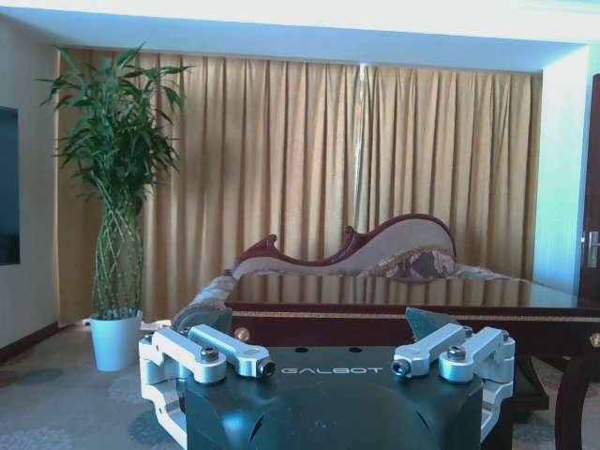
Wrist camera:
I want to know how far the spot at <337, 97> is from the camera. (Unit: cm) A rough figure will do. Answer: 318 centimetres
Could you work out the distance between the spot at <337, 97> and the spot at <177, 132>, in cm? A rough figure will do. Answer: 140 centimetres
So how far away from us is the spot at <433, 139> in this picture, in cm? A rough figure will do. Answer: 330 centimetres
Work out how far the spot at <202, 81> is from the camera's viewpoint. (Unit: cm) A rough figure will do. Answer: 311 centimetres
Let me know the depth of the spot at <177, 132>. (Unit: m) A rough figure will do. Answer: 3.11 metres
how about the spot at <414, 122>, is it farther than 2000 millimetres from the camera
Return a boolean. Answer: True
